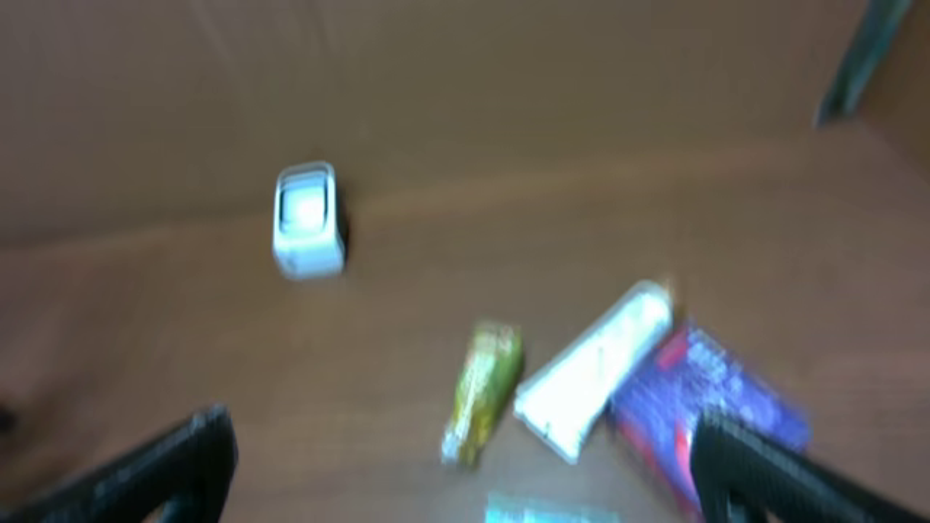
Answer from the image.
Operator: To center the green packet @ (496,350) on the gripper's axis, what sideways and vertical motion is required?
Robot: Right: 3.4 centimetres, down: 21.9 centimetres.
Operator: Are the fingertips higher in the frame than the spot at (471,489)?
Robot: Yes.
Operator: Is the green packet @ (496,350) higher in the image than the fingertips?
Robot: Yes.
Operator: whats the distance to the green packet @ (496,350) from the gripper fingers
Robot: 40.3 centimetres.
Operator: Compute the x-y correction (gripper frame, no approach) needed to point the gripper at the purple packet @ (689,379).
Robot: Right: 20.7 centimetres, down: 20.7 centimetres.
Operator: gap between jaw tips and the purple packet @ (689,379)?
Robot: 40.0 centimetres.
